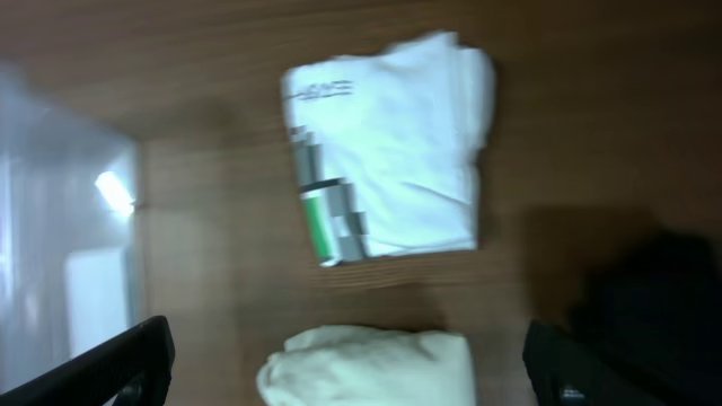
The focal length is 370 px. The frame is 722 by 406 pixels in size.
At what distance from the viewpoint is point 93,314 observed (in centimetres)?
35.9

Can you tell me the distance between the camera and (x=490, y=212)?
0.319 m

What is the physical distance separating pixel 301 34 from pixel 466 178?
0.211m

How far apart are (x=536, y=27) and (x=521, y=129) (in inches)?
3.69

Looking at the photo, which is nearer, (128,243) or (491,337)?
(491,337)

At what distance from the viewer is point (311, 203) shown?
313mm

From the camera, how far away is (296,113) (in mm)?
322

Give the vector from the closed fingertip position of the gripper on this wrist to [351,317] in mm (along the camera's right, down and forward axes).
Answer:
(-5, 69, 234)

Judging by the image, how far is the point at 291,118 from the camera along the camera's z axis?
325mm

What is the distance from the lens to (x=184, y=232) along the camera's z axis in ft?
1.170

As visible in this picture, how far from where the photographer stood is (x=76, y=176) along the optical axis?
37.5cm

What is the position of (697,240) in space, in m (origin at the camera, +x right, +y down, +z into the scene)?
(0.277, 0.032, 0.295)

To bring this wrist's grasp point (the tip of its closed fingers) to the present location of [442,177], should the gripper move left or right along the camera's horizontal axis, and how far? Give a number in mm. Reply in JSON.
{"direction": "right", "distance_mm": 69}

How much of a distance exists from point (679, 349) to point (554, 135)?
185mm

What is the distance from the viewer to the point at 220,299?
0.347 meters

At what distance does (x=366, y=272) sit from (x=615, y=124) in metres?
0.250

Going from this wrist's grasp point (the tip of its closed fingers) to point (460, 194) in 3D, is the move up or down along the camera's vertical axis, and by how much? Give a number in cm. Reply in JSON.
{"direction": "up", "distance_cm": 4.1}

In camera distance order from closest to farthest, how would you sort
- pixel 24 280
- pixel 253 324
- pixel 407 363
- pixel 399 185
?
pixel 407 363
pixel 399 185
pixel 253 324
pixel 24 280

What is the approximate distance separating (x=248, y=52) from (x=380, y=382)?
0.321 m

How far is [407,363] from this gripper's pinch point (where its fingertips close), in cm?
19.0

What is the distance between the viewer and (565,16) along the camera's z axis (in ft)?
1.057

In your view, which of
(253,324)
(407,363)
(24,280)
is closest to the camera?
(407,363)

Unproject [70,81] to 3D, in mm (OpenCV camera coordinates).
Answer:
(-307, -128, 387)

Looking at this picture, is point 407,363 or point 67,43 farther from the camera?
point 67,43

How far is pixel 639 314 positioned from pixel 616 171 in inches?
4.54

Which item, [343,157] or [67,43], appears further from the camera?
[67,43]

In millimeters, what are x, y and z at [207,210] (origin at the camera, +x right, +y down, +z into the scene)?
(-147, 8, 355)
